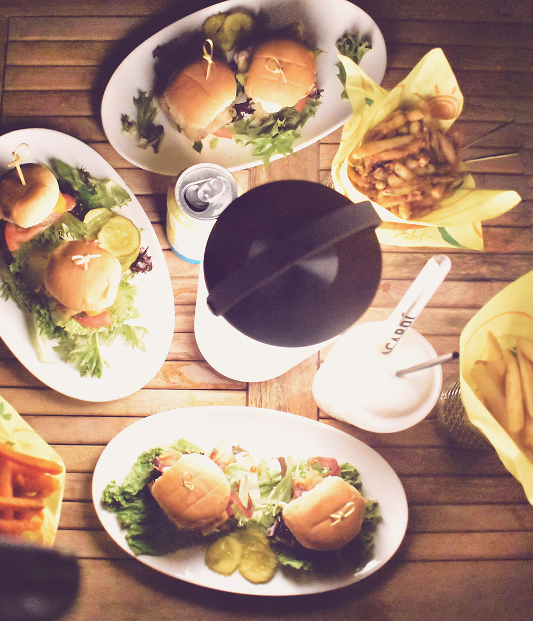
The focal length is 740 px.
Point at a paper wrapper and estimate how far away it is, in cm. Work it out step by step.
Location: (443, 109)
Opposite edges: (346, 57), (459, 247)
Span in pixels = √((459 − 346)² + (247 − 57)²) = 221 px
Physical span ≈ 20.9 cm
Distance = focal length × physical span ÷ span in pixels = 740 × 20.9 ÷ 221 = 70.0 cm
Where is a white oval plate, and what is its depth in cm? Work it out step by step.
Location: (264, 445)
Opposite edges: (100, 457), (405, 510)
Span in pixels = √((405 − 100)² + (510 − 457)²) = 310 px
Physical span ≈ 29.7 cm
Distance = focal length × physical span ÷ span in pixels = 740 × 29.7 ÷ 310 = 70.9 cm
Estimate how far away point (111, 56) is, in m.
0.778
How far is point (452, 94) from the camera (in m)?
0.704
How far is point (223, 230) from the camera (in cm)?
52.3
